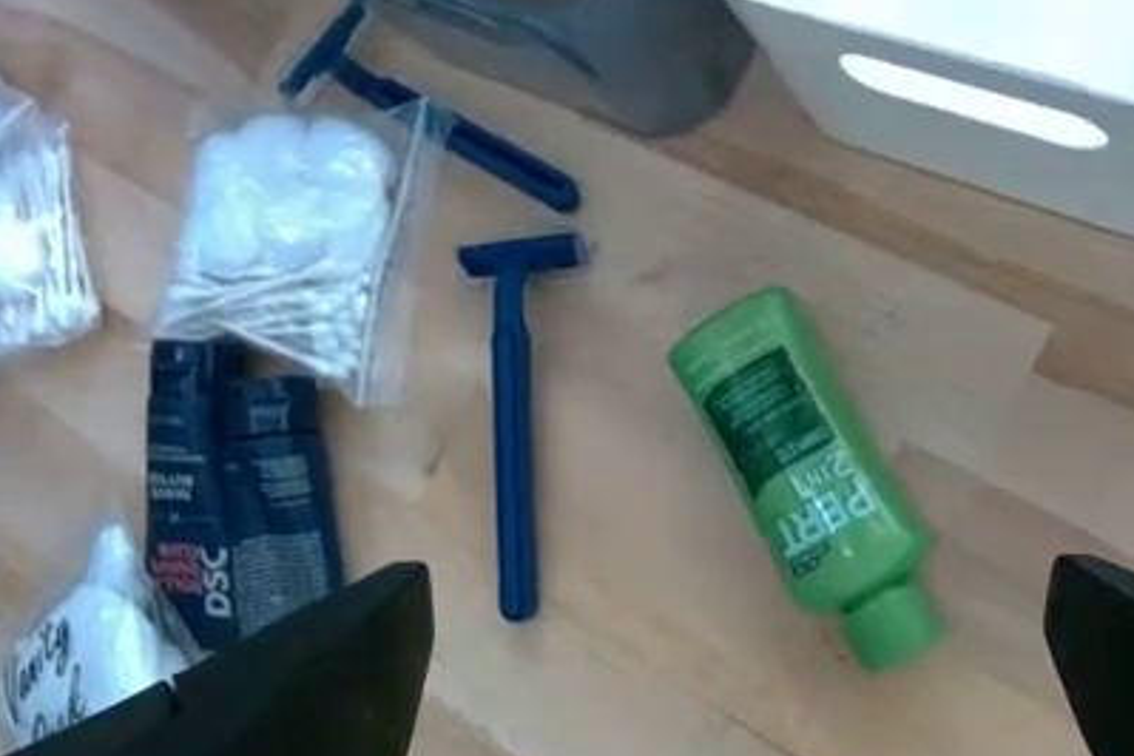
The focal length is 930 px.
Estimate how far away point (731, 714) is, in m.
0.25
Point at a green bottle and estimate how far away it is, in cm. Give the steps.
Pixel: (834, 513)
Edges: (725, 308), (910, 660)
Apparent span = sqrt((910 - 725)^2 + (660 - 308)^2) = 398 px
Real span ≈ 9.9 cm
Distance from the camera = focal length * real span / apparent span = 930 * 9.9 / 398 = 23.1 cm
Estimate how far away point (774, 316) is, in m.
0.24
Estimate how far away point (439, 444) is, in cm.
29.3
